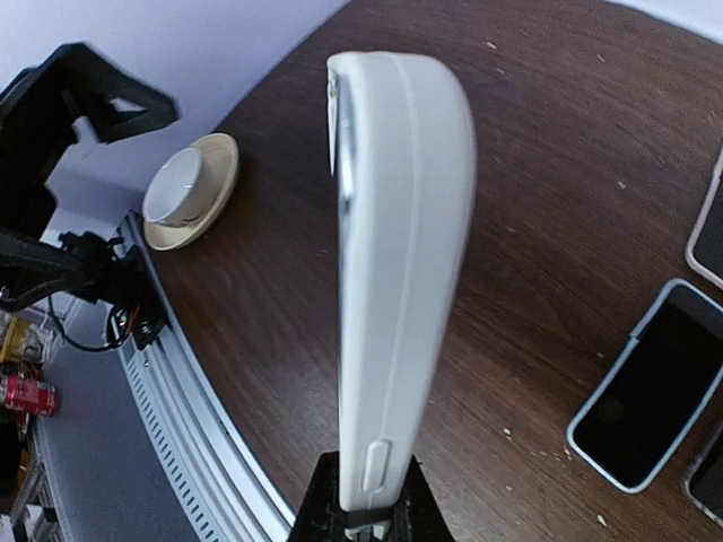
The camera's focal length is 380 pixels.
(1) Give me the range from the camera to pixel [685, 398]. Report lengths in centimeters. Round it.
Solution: 19
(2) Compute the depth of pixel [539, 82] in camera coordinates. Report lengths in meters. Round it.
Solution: 0.36
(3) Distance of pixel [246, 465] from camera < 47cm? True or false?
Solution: true
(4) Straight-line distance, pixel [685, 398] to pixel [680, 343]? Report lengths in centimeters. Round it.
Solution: 4
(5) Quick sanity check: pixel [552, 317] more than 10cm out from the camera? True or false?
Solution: true
